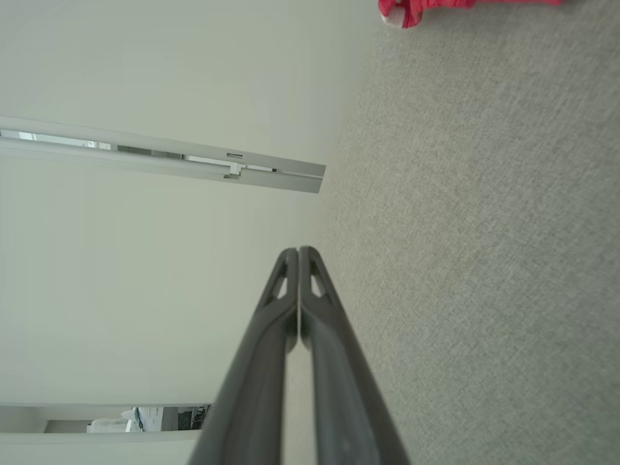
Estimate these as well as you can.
- Identify whichever of the surface at x=532, y=83 and the surface at x=22, y=334 lies farther from the camera.
- the surface at x=22, y=334
- Estimate the distance from the camera to the surface at x=217, y=248. [millimeters]
- 856 mm
- Say the depth of the surface at x=66, y=104. [millimeters]
- 614 mm
- What's the camera depth reading for the surface at x=330, y=55? [millimeters]
- 649 mm
- The surface at x=82, y=84 is less than 300 mm from camera, true?
- no
- How far apart are the surface at x=532, y=83 and the surface at x=82, y=84 in real space, point to point? [millimeters]
- 755 mm
- What's the as-the-crow-flies distance from the surface at x=22, y=334 to the surface at x=217, y=248? [millimeters]
- 699 mm
- What distance separates the surface at x=239, y=281 from the camera? [millimeters]
- 928 mm
